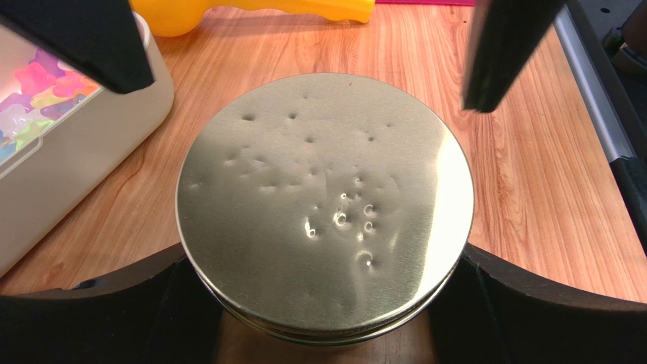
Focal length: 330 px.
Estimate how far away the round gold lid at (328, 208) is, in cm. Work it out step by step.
True size ≈ 7.7 cm
Opposite edges: (188, 151), (457, 262)
Apparent size = √((457 − 188)² + (262 − 151)²) = 291 px
Depth = focal length × true size ÷ apparent size = 330 × 7.7 ÷ 291 = 8.7 cm
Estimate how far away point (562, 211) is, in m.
0.159
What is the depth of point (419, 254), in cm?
7.7
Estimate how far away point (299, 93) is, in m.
0.104
